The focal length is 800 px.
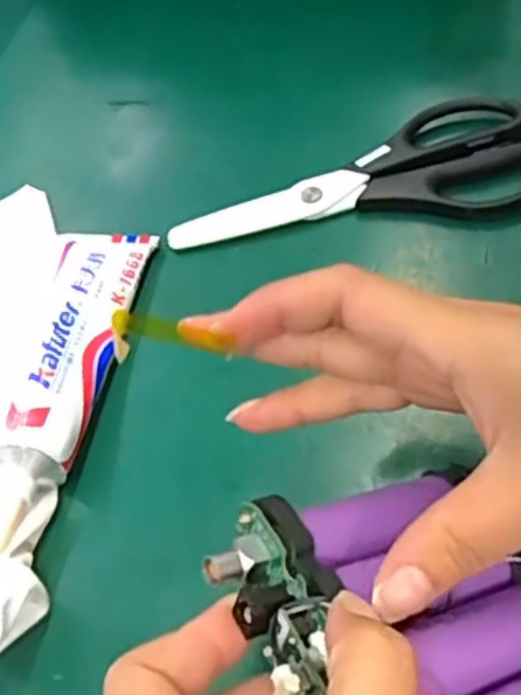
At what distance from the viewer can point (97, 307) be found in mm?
361

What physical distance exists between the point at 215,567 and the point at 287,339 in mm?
68

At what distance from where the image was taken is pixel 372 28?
51.0 cm

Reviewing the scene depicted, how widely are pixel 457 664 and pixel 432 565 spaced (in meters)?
0.029

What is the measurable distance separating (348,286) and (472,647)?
10.5 cm

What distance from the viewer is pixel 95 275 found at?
37.2cm

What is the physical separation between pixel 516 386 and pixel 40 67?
0.410 metres

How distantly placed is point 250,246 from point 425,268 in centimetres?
8.5

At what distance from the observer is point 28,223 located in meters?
0.420

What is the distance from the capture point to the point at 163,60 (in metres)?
0.523

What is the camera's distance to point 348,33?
51.0 centimetres

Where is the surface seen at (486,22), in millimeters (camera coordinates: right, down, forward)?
(148, -213, 500)

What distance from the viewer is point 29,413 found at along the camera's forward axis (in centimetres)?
31.9

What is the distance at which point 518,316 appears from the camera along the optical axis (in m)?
0.229

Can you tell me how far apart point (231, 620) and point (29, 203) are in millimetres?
278

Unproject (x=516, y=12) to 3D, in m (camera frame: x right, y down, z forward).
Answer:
(0.167, -0.218, 0.496)

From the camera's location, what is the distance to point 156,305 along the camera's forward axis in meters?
0.381

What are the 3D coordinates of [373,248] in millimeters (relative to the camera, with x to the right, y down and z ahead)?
(54, -48, 379)
